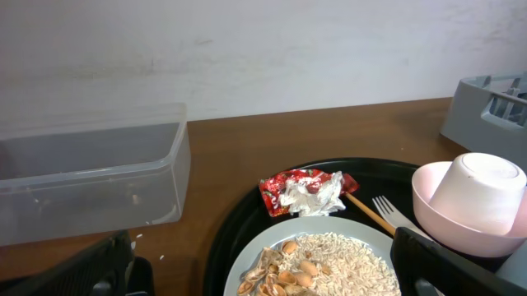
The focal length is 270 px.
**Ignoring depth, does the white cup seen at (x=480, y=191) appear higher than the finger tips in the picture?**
yes

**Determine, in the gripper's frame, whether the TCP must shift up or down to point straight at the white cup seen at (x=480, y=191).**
down

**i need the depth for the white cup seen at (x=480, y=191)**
10.1 in

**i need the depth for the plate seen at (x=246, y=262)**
10.9 in

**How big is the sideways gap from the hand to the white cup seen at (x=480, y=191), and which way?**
8.3 in right

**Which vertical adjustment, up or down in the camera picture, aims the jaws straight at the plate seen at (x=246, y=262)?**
down

